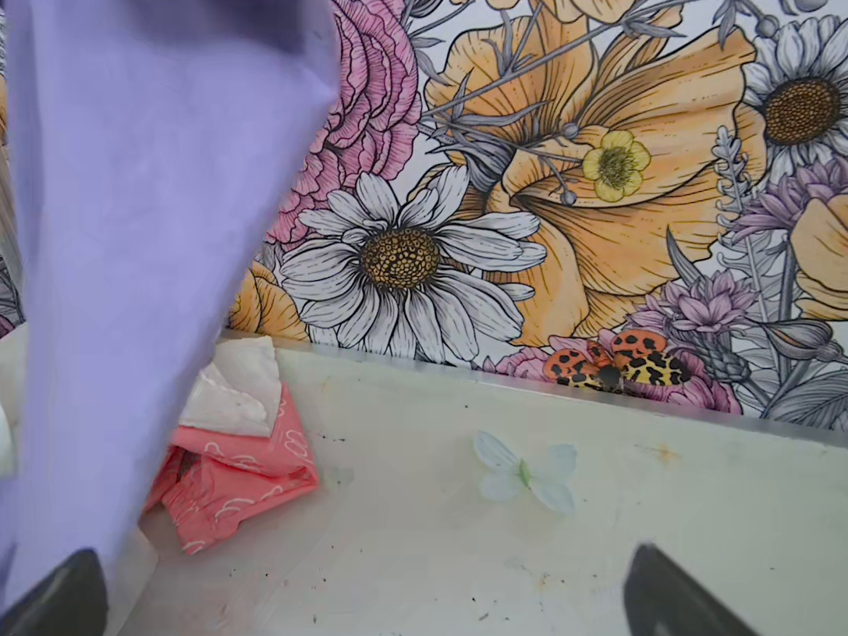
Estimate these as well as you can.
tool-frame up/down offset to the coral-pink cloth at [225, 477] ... Down by 295 mm.
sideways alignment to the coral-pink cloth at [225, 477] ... Left by 126 mm.
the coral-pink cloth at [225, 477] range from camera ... 496 mm.
